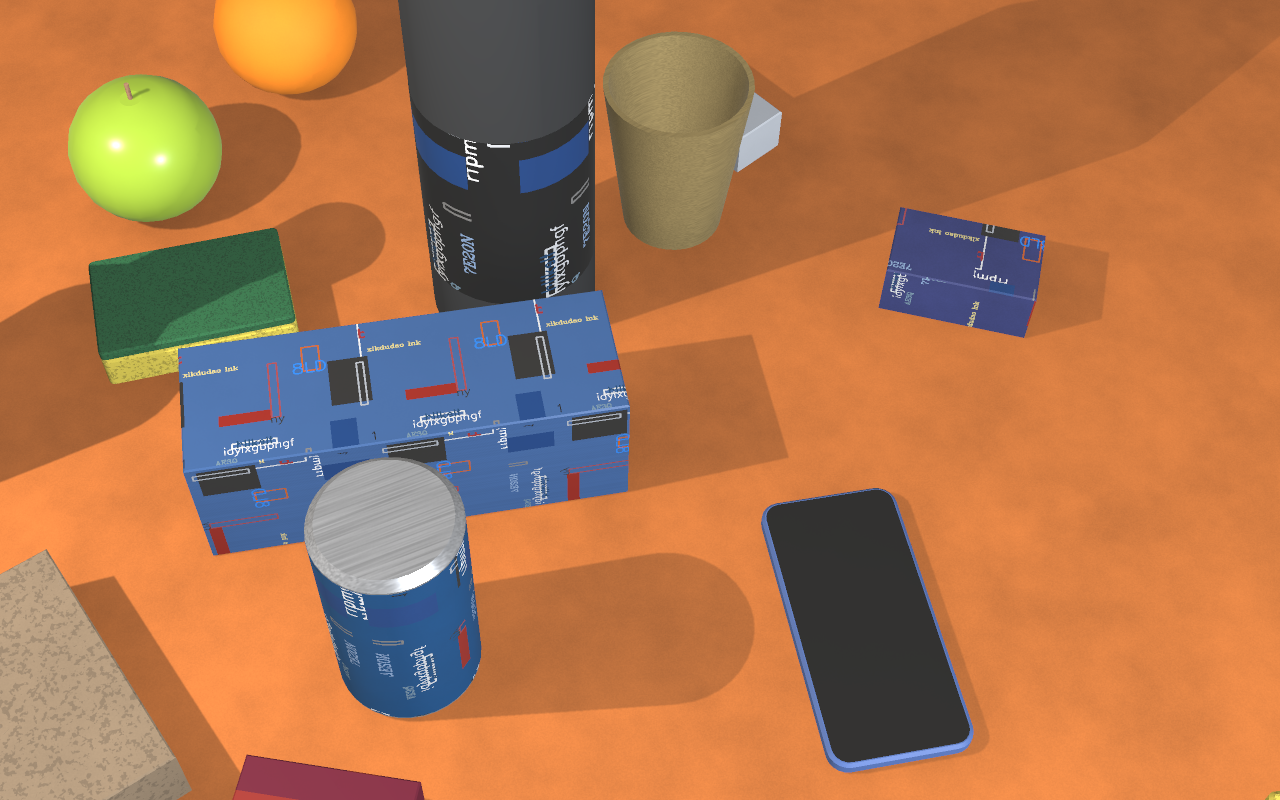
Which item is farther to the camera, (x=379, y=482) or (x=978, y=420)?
(x=978, y=420)

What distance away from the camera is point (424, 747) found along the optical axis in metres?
0.748

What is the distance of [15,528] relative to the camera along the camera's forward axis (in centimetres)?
81.1

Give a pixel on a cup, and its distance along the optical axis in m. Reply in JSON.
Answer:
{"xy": [676, 166], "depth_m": 0.861}

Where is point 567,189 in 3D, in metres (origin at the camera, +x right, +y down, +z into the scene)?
(-0.035, -0.102, 0.800)

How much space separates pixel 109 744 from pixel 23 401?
229 mm

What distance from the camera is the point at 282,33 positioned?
93.5cm

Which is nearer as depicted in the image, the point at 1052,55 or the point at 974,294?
the point at 974,294

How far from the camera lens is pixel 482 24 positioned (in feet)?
2.296

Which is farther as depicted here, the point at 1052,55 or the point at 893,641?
the point at 1052,55

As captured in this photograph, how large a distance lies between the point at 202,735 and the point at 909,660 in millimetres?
325

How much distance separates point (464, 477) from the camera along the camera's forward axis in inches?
31.18

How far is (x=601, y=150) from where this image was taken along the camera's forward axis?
0.971m

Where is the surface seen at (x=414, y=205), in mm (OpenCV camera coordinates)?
(-128, -111, 943)

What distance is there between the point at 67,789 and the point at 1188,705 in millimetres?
501

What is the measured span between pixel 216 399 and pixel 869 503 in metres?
0.319

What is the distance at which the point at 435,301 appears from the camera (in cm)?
90.1

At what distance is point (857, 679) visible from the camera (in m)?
0.764
